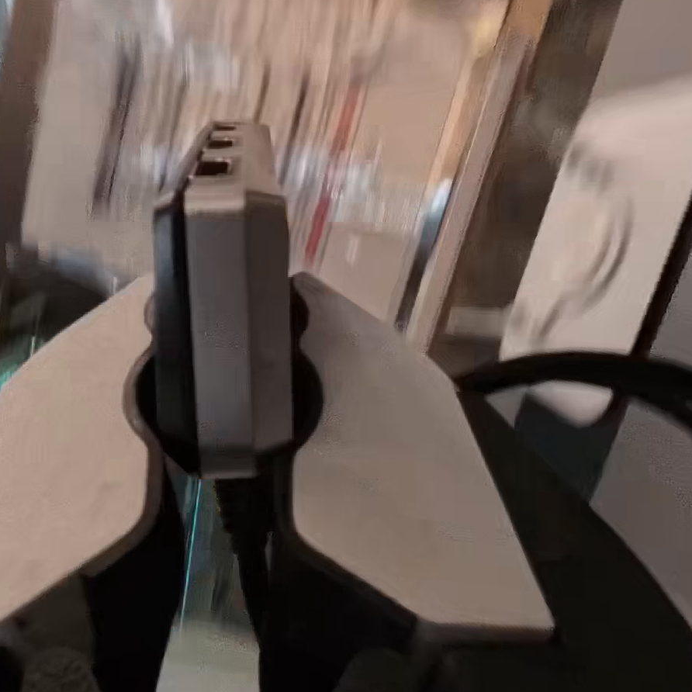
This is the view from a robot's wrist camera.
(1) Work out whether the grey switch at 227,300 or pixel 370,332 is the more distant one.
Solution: My answer is pixel 370,332.
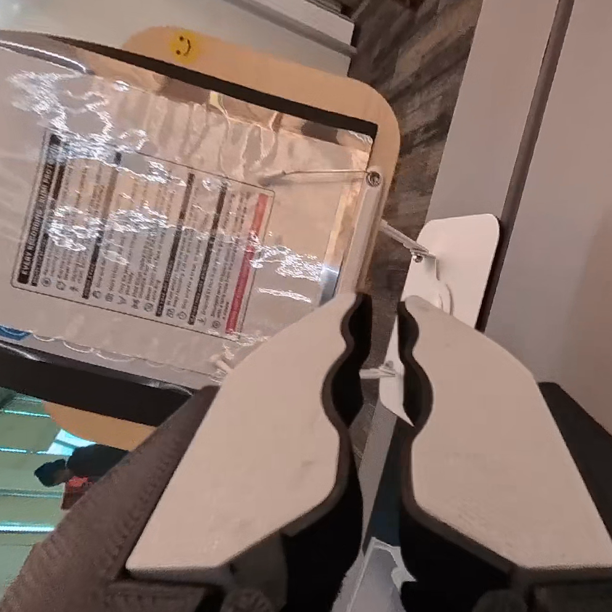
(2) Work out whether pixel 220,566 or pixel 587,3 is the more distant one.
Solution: My answer is pixel 587,3.
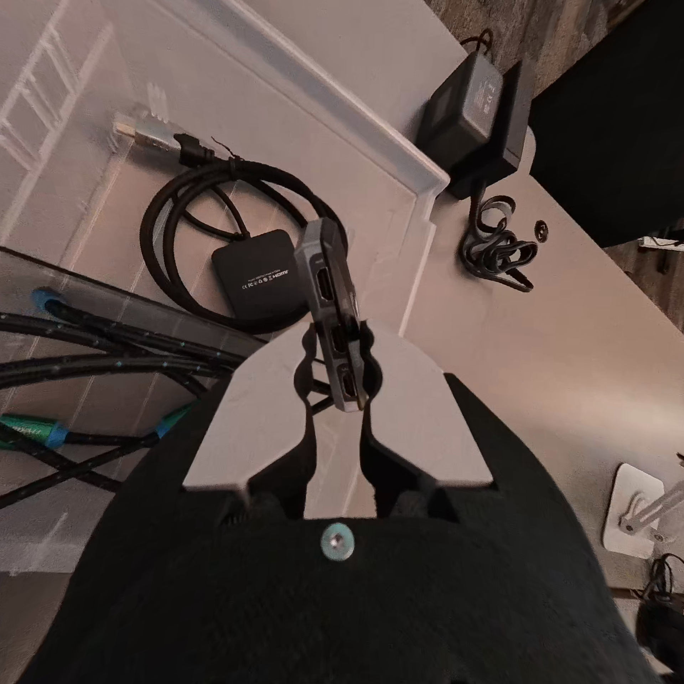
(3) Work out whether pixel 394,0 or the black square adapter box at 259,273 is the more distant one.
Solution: My answer is pixel 394,0.
